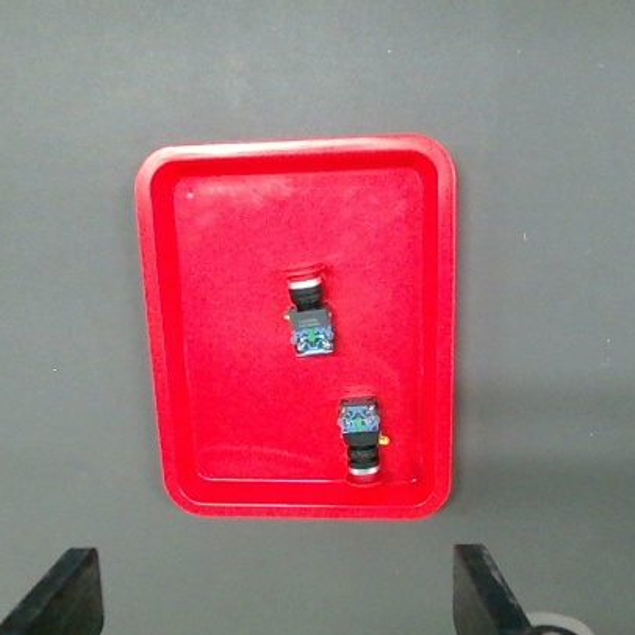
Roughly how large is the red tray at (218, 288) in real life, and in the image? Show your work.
True size ≈ 33.1 cm
Edge pixels: (297, 143), (297, 516)
Apparent size = 516 - 143 = 373 px
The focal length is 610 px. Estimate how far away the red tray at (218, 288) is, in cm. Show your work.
Distance = focal length × true size / apparent size = 610 × 33.1 / 373 = 54.1 cm
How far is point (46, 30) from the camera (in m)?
0.513
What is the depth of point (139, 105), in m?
0.519
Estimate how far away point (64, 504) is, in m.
0.615
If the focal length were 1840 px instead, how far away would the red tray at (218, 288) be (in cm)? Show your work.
Distance = focal length × true size / apparent size = 1840 × 33.1 / 373 = 163.3 cm
